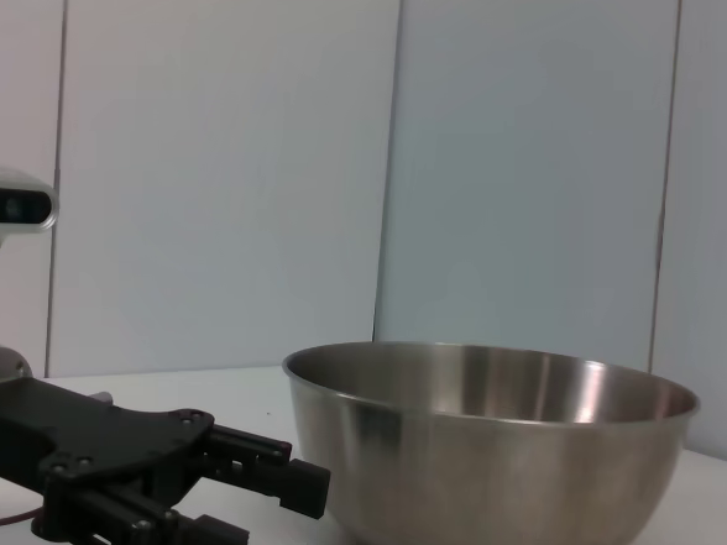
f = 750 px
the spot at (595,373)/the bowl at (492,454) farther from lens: the spot at (595,373)
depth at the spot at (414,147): 95.1 cm
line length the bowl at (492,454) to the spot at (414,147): 68.3 cm
